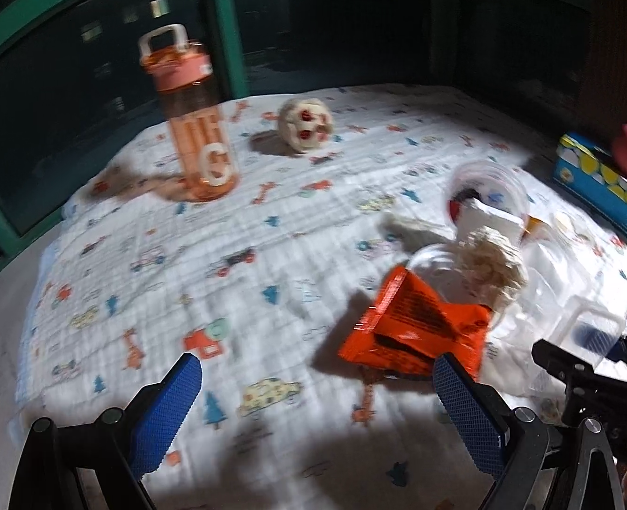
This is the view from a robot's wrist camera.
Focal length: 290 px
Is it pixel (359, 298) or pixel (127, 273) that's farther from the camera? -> Pixel (127, 273), I'd say.
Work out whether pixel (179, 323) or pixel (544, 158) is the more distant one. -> Pixel (544, 158) lies farther out.
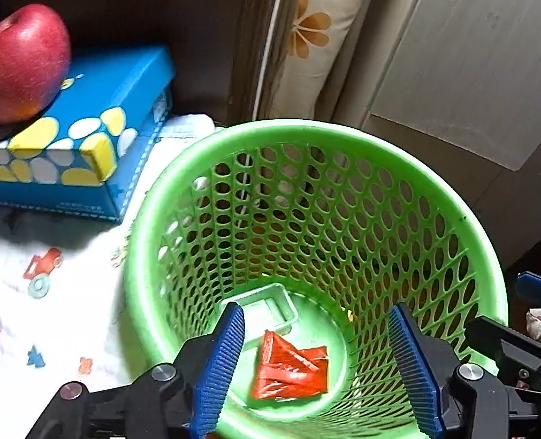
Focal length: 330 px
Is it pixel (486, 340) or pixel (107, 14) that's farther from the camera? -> Pixel (107, 14), I'd say.
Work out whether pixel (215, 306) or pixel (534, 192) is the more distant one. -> Pixel (534, 192) lies farther out.
